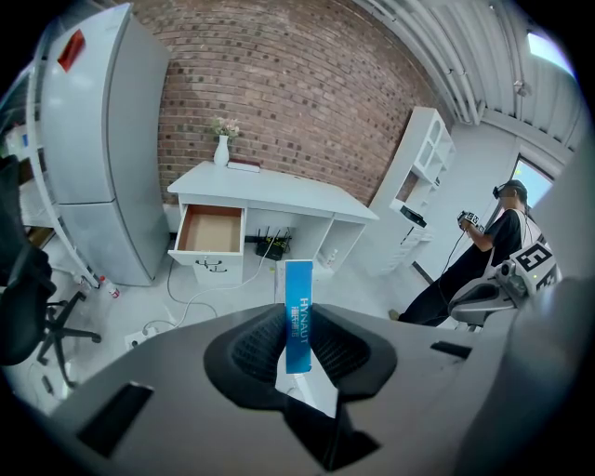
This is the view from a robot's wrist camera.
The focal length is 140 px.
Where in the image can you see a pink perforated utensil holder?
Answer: Not in the image.
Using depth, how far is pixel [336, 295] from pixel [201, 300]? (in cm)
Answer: 115.9 centimeters.
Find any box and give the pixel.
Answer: [297, 311]
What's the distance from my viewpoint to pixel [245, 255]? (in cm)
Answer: 134.7 centimeters.
